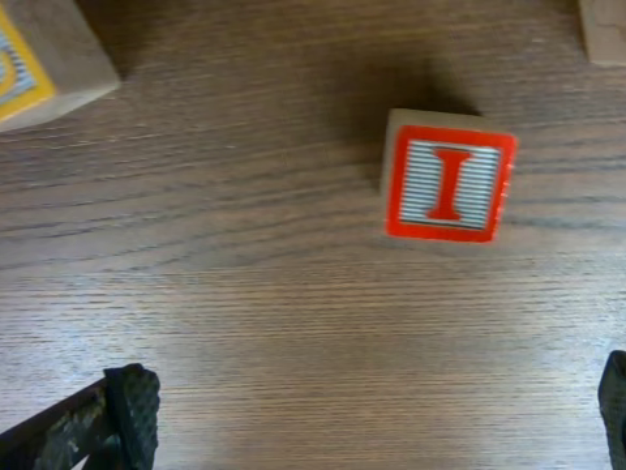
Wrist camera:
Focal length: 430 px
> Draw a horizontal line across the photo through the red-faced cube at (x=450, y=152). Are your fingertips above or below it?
In the photo, the fingertips are below the red-faced cube at (x=450, y=152).
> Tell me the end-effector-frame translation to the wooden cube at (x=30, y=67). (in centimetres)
The fingertips will meet the wooden cube at (x=30, y=67) after a gripper-frame move of 7.7 centimetres to the left, 6.4 centimetres up and 3.4 centimetres forward.
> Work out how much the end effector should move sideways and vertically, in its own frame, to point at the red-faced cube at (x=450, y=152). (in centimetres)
Shift 2.2 centimetres to the right and 4.5 centimetres up.
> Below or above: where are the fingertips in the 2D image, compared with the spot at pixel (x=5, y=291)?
In the 2D image, the fingertips are below the spot at pixel (x=5, y=291).
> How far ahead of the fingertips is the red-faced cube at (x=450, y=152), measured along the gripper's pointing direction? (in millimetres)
About 32 millimetres, forward only.
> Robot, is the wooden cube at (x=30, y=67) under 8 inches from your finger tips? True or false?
True
